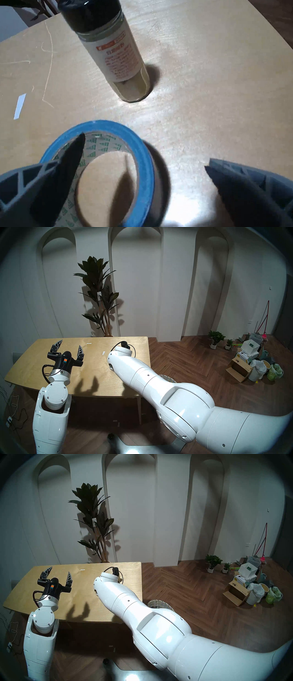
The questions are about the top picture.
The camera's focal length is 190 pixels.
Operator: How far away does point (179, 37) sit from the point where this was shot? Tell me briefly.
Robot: From the lens, point (179, 37) is about 244 mm away.
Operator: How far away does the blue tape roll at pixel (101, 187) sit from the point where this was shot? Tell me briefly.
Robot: From the lens, the blue tape roll at pixel (101, 187) is about 175 mm away.
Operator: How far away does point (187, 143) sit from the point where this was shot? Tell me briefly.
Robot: From the lens, point (187, 143) is about 174 mm away.
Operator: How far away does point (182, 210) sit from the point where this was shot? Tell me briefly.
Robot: From the lens, point (182, 210) is about 148 mm away.
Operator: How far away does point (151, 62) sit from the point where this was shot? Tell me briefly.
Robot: From the lens, point (151, 62) is about 235 mm away.
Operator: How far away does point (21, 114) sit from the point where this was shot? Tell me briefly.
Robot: From the lens, point (21, 114) is about 256 mm away.
